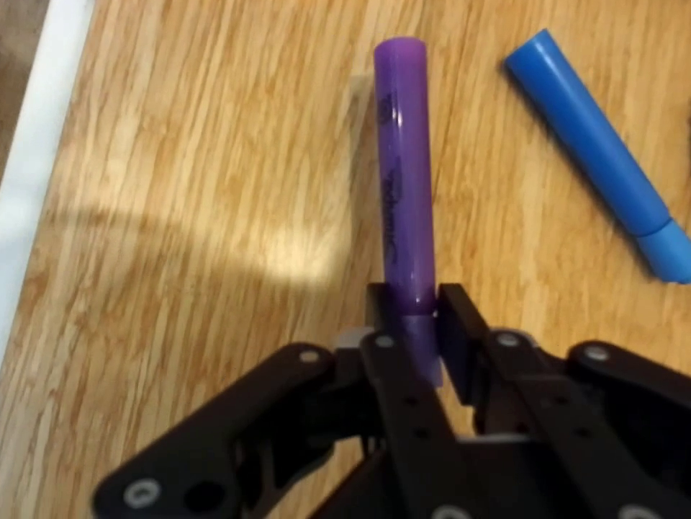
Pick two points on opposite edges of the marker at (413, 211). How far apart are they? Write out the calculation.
Physical size ~ 1.6 cm
Endpoints: (382, 213), (432, 211)
Apparent size = sqrt((432 - 382)**2 + (213 - 211)**2) = 50 px
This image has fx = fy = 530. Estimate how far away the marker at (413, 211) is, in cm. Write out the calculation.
Depth = focal length * physical size / apparent size = 530 * 1.6 / 50 = 17.0 cm
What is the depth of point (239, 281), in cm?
19.4
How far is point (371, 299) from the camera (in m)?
0.16
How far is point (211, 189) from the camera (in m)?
0.19
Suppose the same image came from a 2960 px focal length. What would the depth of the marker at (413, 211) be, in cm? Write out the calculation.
Depth = focal length * physical size / apparent size = 2960 * 1.6 / 50 = 94.7 cm
